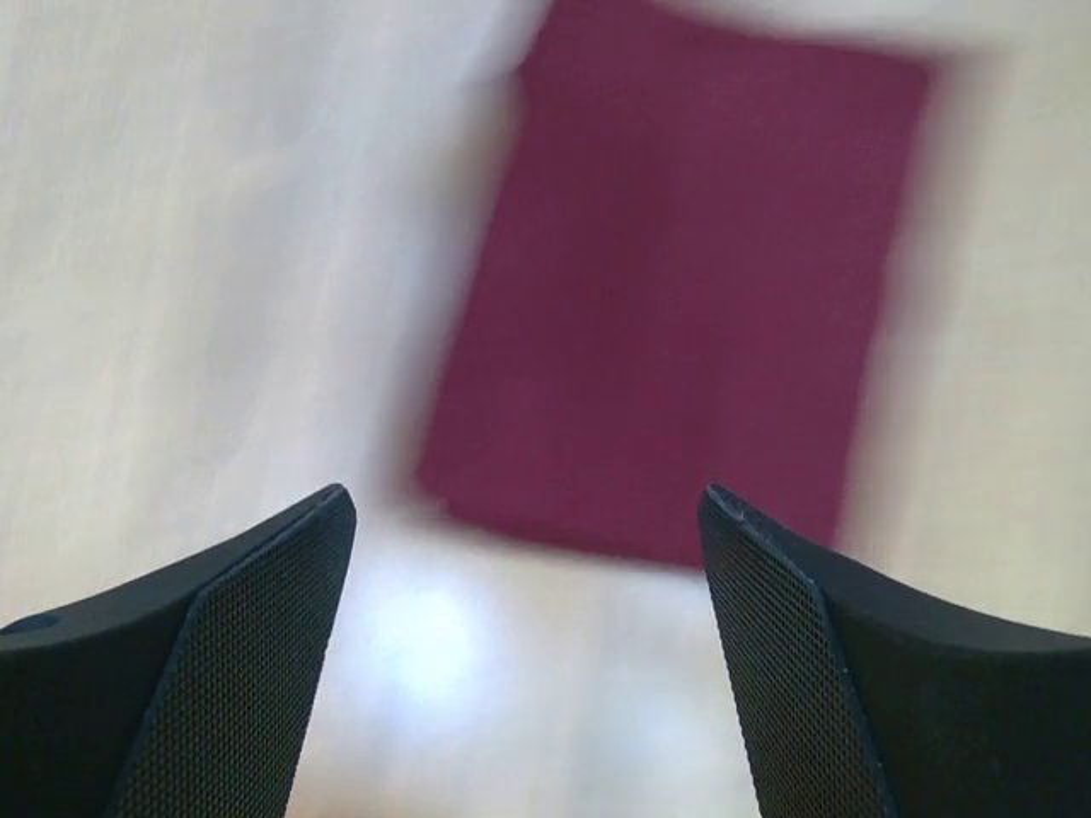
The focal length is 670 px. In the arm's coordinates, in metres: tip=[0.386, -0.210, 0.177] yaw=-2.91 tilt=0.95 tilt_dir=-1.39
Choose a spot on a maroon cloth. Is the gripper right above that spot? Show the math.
Maroon cloth: at (665, 336)
Spot straight below the gripper: (514, 483)
Offset right in the picture: about 0.070 m
Offset up in the picture: about 0.068 m
Picture right, in the arm's axes = (cos(yaw), sin(yaw)) = (cos(-2.91), sin(-2.91)) = (-0.973, -0.230)
Picture up, in the arm's axes = (-sin(yaw), cos(yaw)) = (0.230, -0.973)
Move = offset right * picture right + offset up * picture up = 0.070 * (-0.973, -0.230) + 0.068 * (0.230, -0.973) = (-0.052, -0.082) m
Target = tip + move = (0.386, -0.210) + (-0.052, -0.082) = (0.334, -0.292) m
Length of the move = sqrt((-0.052)^2 + (-0.082)^2) = 0.097 m
Lined up (within 0.02 m)? 0.097 >= 0.02, so no
